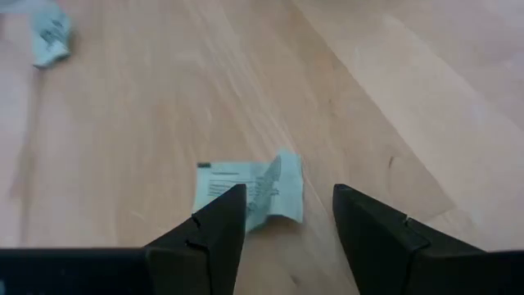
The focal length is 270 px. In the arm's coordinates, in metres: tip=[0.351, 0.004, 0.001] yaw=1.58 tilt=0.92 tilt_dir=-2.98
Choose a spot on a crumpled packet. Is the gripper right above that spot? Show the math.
Crumpled packet: at (262, 190)
Where the gripper would land: (289, 196)
Error right in the image ~ -0.012 m
Error up in the image ~ 0.004 m
Image right, in the arm's axes = (cos(yaw), sin(yaw)) = (cos(1.58), sin(1.58)) = (-0.009, 1.000)
Image up, in the arm's axes = (-sin(yaw), cos(yaw)) = (-1.000, -0.009)
Move = error right * image right + error up * image up = -0.012 * (-0.009, 1.000) + 0.004 * (-1.000, -0.009) = (-0.004, -0.012) m
New position = tip + move = (0.351, 0.004) + (-0.004, -0.012) = (0.347, -0.008) m
Length of the move = sqrt((-0.004)**2 + (-0.012)**2) = 0.013 m
Lined up (within 0.02 m)? 0.013 < 0.02, so yes
